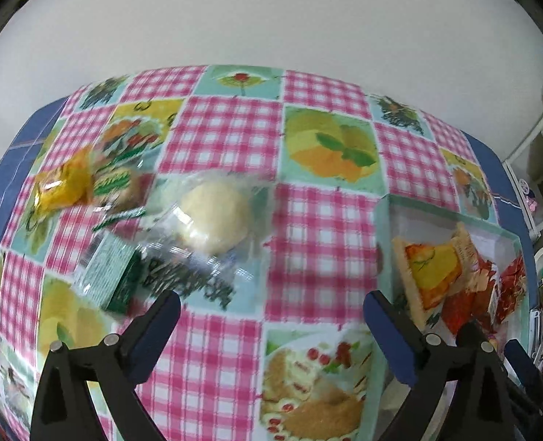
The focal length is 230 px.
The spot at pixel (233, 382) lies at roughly 5.3 inches from the camera.
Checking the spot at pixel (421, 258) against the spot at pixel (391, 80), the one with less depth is the spot at pixel (421, 258).
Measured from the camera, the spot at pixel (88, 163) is 7.1 inches away.
